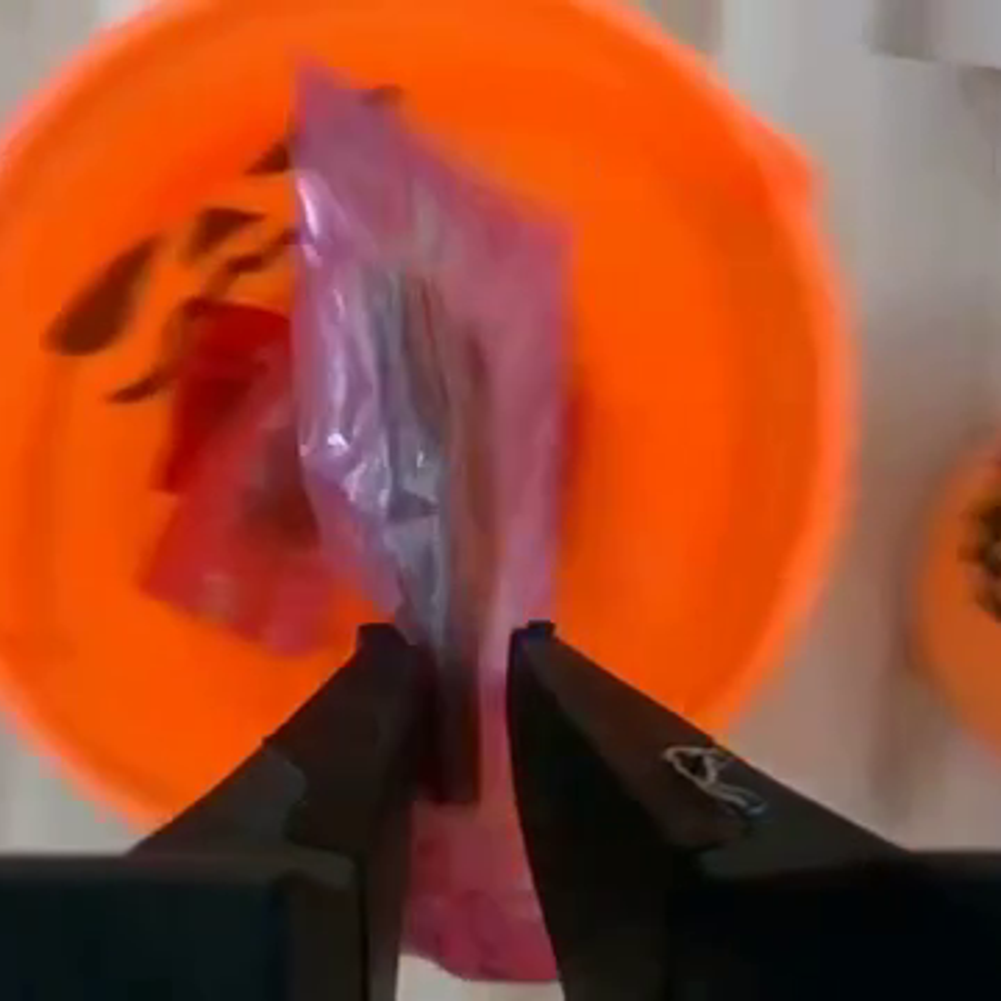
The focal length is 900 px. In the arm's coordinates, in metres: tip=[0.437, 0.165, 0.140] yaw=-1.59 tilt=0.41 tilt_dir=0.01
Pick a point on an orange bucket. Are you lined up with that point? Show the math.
Orange bucket: pixel (129, 198)
Spot straight below the gripper: (426, 608)
Gap right in the image ≈ -0.059 m
Gap up in the image ≈ 0.080 m
Image right, in the arm's axes = (cos(yaw), sin(yaw)) = (cos(-1.59), sin(-1.59)) = (-0.019, -1.000)
Image up, in the arm's axes = (-sin(yaw), cos(yaw)) = (1.000, -0.019)
Move = gap right · image right + gap up · image up = -0.059 · (-0.019, -1.000) + 0.080 · (1.000, -0.019) = (0.081, 0.057) m
Goal = tip + move = (0.437, 0.165) + (0.081, 0.057) = (0.518, 0.222) m
Length of the move = √(0.081² + 0.057²) = 0.099 m
Lined up (within 0.02 m)? 0.099 ≥ 0.02, so no
